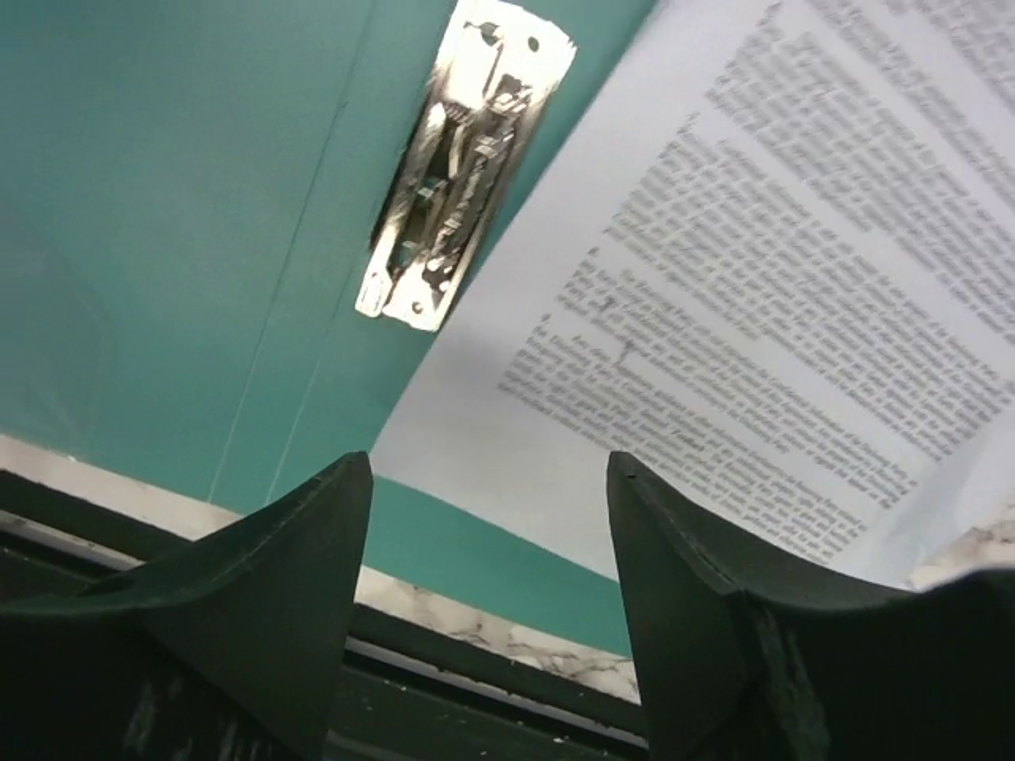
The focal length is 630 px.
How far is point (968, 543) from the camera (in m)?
0.256
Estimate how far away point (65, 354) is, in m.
0.219
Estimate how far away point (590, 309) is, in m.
0.215
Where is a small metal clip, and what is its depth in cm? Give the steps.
Position in the image: (501, 56)
Edge pixels: (408, 147), (505, 185)
Apparent size = √((505 - 408)² + (185 - 147)²) = 104 px
Actual size ≈ 3.2 cm
Distance from the camera = focal length × actual size / apparent size = 630 × 3.2 / 104 = 19.4 cm
